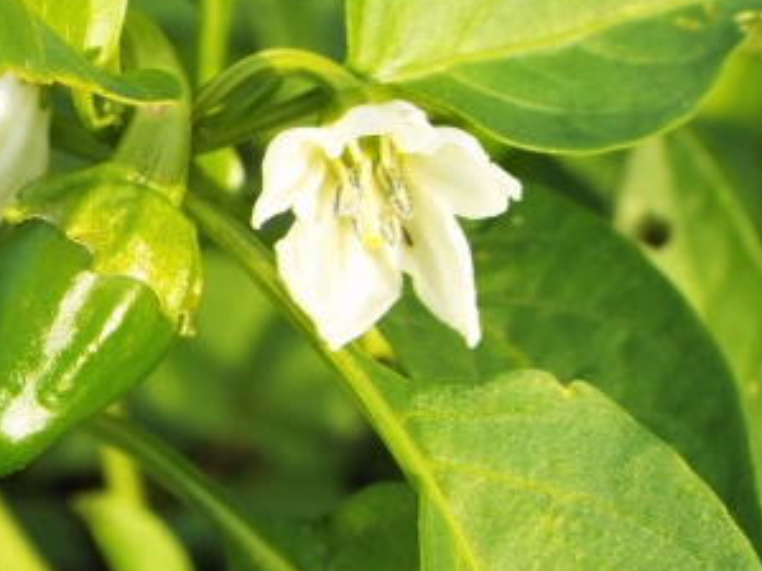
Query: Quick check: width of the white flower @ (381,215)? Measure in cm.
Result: Around 2.5cm.
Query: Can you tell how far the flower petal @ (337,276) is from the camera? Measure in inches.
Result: Around 9.3in.
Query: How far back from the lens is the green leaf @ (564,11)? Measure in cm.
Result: Around 23.9cm.
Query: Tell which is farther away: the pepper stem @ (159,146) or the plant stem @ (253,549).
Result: The plant stem.
